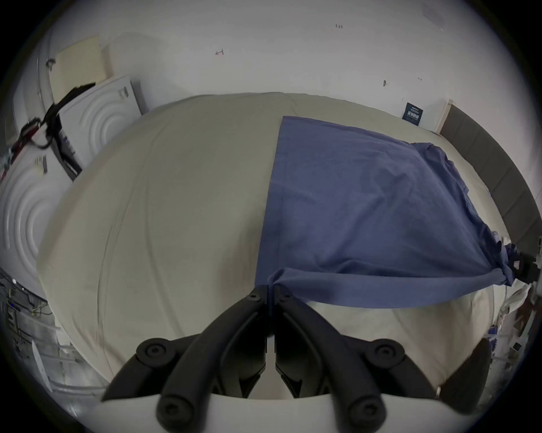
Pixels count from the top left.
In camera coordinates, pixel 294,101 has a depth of 21.3 in.
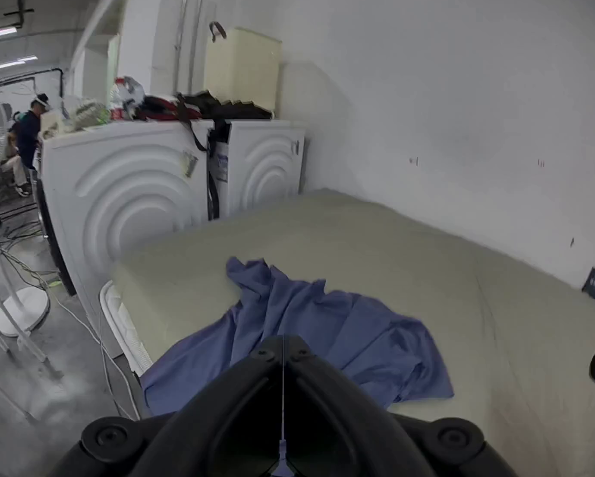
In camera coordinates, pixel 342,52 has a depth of 43.0 in.
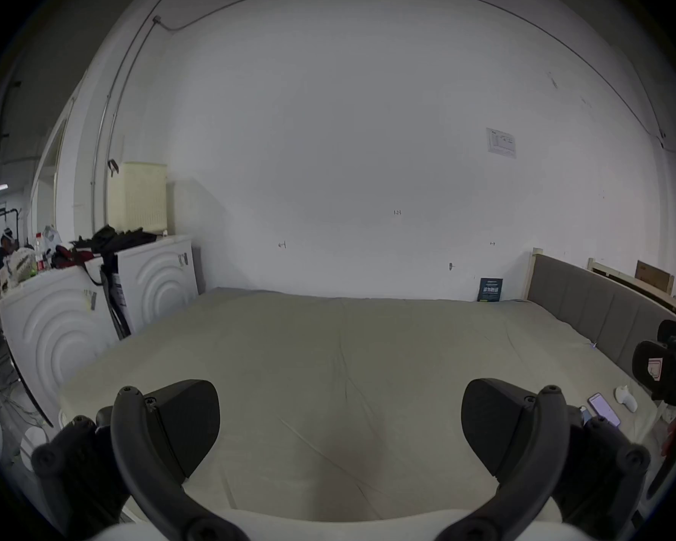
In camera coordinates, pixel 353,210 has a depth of 44.9 in.
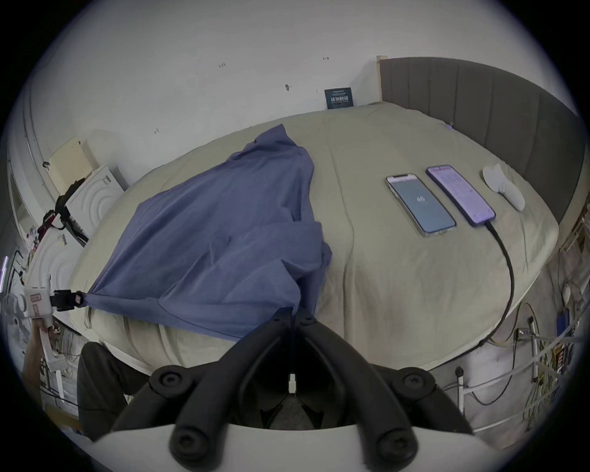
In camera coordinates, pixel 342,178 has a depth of 12.5 in.
